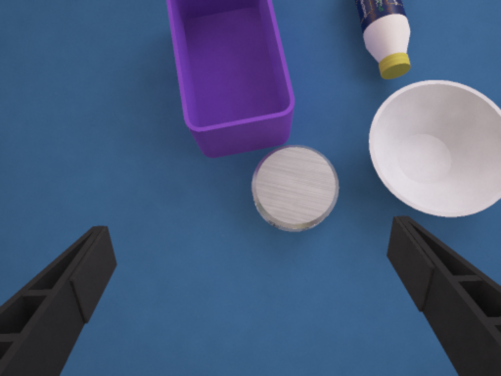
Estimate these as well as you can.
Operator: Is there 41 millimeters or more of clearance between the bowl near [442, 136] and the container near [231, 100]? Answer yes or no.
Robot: Yes
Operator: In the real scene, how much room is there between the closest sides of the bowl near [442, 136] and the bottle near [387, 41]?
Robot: 27 millimeters
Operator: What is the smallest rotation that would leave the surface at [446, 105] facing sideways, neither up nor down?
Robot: 42°
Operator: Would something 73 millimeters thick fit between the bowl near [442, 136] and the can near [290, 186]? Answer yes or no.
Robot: No
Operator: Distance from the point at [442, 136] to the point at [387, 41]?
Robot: 116 millimeters
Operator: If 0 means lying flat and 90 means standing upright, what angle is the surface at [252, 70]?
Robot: 0°
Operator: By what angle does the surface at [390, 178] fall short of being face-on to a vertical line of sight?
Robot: 49°
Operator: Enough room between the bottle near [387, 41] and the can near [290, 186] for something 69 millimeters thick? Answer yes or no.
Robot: Yes
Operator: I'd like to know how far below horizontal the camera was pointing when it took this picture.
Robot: 76°
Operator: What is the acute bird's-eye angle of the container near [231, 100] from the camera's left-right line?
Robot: 80°
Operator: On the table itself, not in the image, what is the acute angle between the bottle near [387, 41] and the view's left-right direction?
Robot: 83°
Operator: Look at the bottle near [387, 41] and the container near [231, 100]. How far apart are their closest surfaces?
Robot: 100 millimeters
